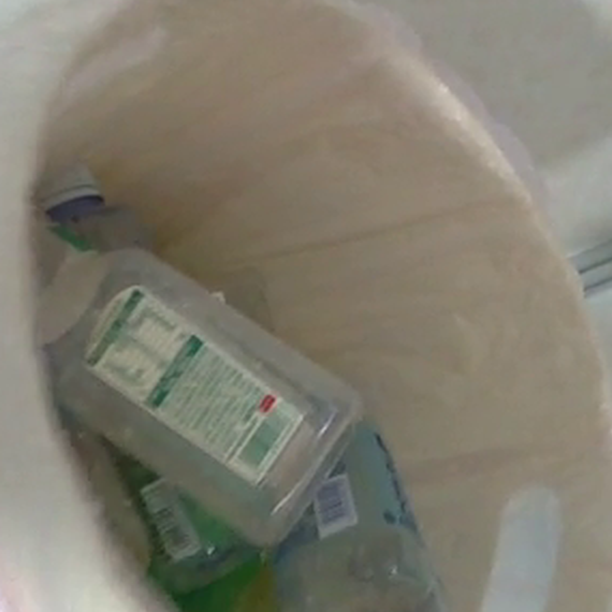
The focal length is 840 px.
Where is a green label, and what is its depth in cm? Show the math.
Pixel: (144, 351)
Endpoints: (102, 318), (281, 448)
Size in pixels = √((281 - 102)² + (448 - 318)²) = 221 px
True size ≈ 7.4 cm
Depth = focal length × true size / size in pixels = 840 × 7.4 / 221 = 28.1 cm
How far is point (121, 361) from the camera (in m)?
0.28
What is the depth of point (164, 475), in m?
0.27
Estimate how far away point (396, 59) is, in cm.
35.2
